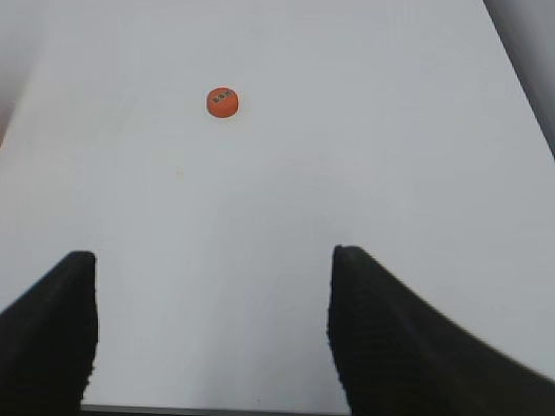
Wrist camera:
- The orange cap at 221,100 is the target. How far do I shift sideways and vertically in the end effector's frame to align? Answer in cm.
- right by 1.2 centimeters / down by 5.2 centimeters
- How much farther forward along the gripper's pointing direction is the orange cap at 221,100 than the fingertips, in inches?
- about 13.7 inches
